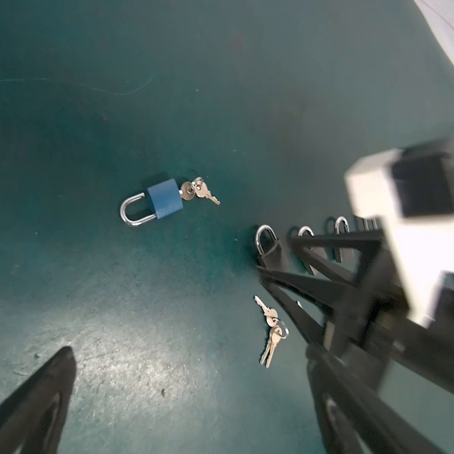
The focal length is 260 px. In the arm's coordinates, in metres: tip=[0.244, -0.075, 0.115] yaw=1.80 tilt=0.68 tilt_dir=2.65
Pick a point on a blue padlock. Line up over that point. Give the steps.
Blue padlock: at (165, 196)
Spot straight below the gripper: (117, 294)
Gap right in the image ≈ 0.034 m
Gap up in the image ≈ 0.069 m
Image right, in the arm's axes = (cos(yaw), sin(yaw)) = (cos(1.80), sin(1.80)) = (-0.227, 0.974)
Image up, in the arm's axes = (-sin(yaw), cos(yaw)) = (-0.974, -0.227)
Move = gap right × image right + gap up × image up = 0.034 × (-0.227, 0.974) + 0.069 × (-0.974, -0.227) = (-0.075, 0.017) m
New position = tip + move = (0.244, -0.075) + (-0.075, 0.017) = (0.169, -0.058) m
Distance to move = √((-0.075)² + 0.017²) = 0.077 m
Already lined up (within 0.02 m)? 0.077 ≥ 0.02, so no
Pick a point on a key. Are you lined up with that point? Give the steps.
Key: at (203, 193)
Spot straight below the gripper: (117, 294)
Gap right in the image ≈ 0.074 m
Gap up in the image ≈ 0.075 m
Image right, in the arm's axes = (cos(yaw), sin(yaw)) = (cos(1.80), sin(1.80)) = (-0.227, 0.974)
Image up, in the arm's axes = (-sin(yaw), cos(yaw)) = (-0.974, -0.227)
Move = gap right × image right + gap up × image up = 0.074 × (-0.227, 0.974) + 0.075 × (-0.974, -0.227) = (-0.090, 0.055) m
New position = tip + move = (0.244, -0.075) + (-0.090, 0.055) = (0.154, -0.020) m
Distance to move = √((-0.090)² + 0.055²) = 0.105 m
Lined up (within 0.02 m)? 0.105 ≥ 0.02, so no
